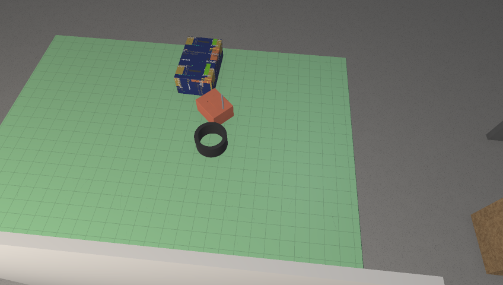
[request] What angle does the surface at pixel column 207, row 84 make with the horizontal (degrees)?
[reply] 88
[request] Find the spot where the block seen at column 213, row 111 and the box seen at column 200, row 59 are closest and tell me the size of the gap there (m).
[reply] 0.01
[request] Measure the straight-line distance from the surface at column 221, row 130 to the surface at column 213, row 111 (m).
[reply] 0.07
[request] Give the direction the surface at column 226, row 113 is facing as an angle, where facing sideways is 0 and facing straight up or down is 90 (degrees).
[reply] 1
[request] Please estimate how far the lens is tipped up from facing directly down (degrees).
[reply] 31
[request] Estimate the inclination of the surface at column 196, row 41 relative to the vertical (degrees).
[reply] 90
